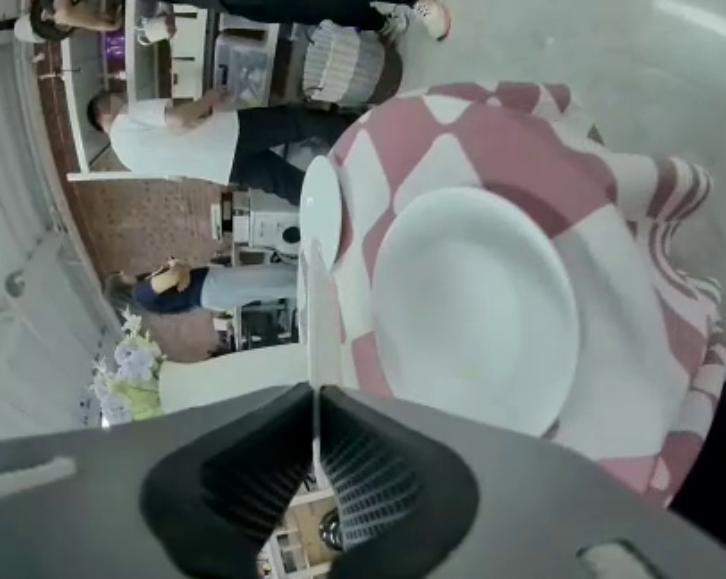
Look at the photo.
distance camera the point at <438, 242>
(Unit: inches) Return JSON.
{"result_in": 5.9}
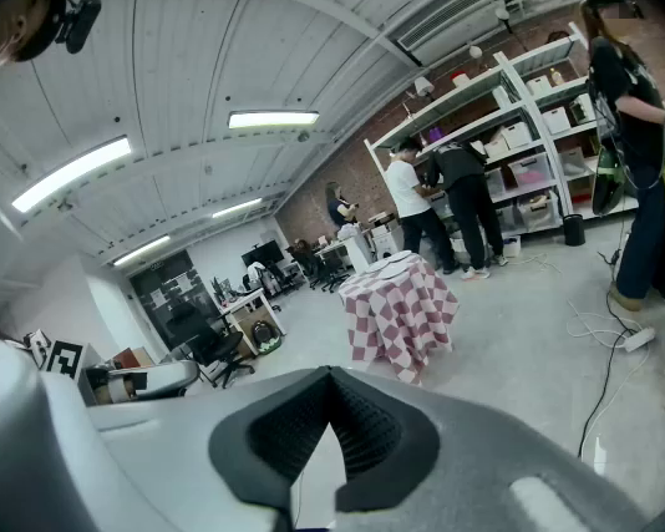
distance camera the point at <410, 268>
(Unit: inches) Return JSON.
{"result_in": 33.8}
